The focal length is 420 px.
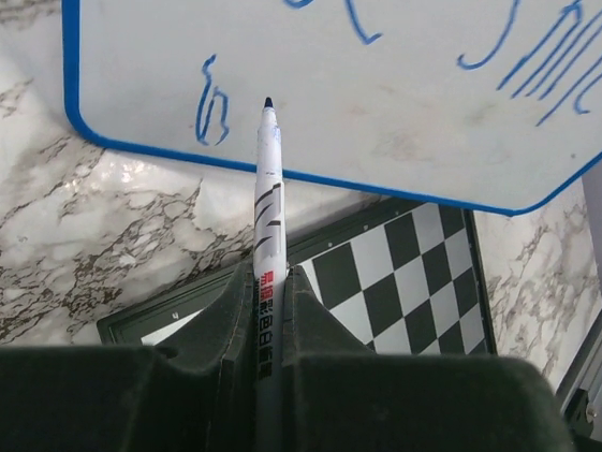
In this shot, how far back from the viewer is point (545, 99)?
0.223 meters

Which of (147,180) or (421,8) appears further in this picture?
(147,180)

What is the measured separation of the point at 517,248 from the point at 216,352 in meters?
0.492

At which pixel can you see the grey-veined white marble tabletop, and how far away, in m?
(64, 227), 0.187 m

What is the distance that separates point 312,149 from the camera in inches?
8.63

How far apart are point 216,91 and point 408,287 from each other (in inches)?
8.04

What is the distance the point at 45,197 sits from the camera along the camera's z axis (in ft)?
0.598

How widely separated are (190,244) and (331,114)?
0.101 metres

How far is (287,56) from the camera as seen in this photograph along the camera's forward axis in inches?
6.99

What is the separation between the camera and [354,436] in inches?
1.20

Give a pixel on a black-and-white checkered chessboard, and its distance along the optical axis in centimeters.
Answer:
(423,280), 32.7 centimeters

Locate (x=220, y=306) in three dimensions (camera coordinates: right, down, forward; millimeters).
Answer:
(-19, 19, 99)

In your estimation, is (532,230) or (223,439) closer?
(223,439)

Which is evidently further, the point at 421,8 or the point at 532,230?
the point at 532,230

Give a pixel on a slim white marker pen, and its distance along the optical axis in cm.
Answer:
[269,190], 13.7 cm

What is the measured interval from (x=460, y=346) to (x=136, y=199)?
292 millimetres

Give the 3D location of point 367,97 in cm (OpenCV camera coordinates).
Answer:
(3.2, -6.2, 20.2)

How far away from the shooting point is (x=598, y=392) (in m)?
0.650

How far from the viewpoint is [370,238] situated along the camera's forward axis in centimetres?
28.9

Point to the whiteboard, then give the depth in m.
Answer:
(407,88), 0.203 m

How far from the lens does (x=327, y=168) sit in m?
0.231
